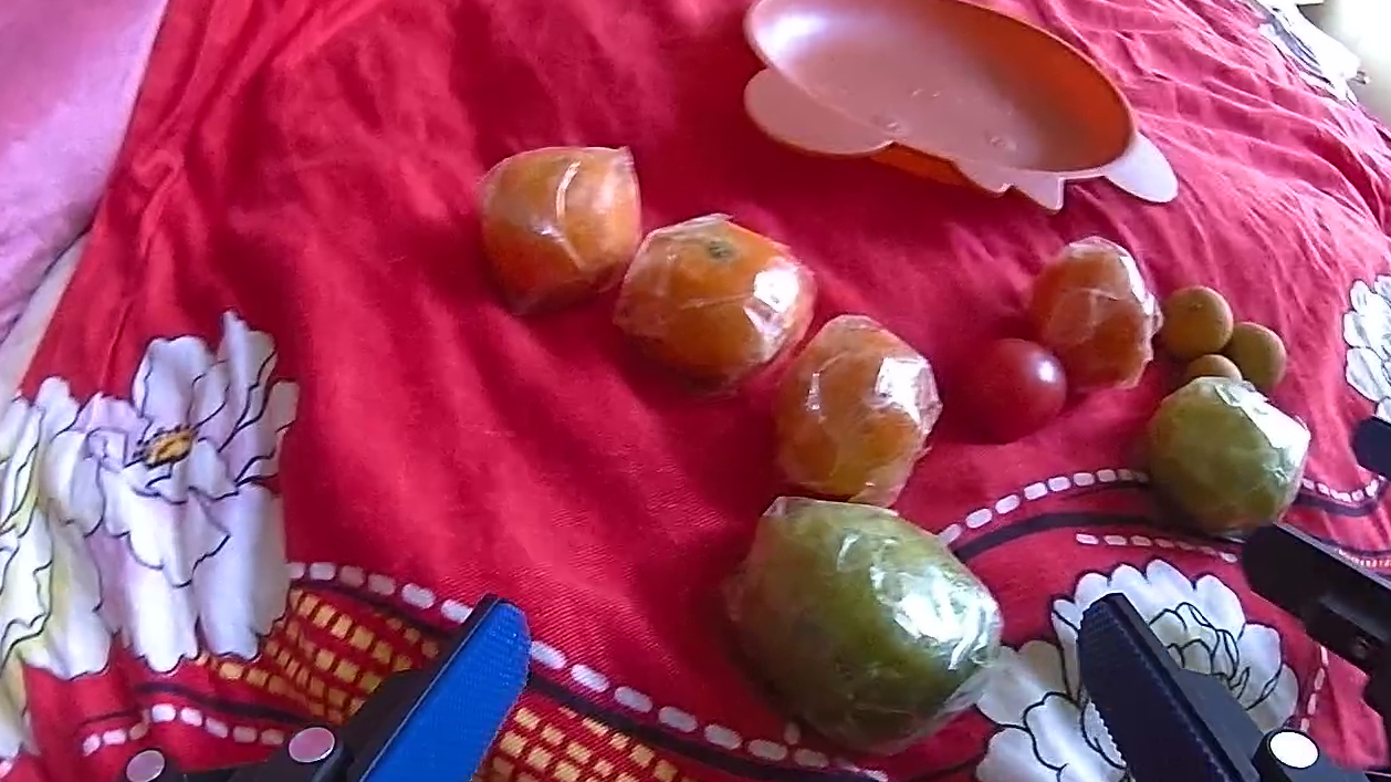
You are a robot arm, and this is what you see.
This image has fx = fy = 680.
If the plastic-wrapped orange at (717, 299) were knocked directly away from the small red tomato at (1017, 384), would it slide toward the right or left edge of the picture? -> Left.
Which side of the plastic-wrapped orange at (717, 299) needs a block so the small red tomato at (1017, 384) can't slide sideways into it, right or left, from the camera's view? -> Right.
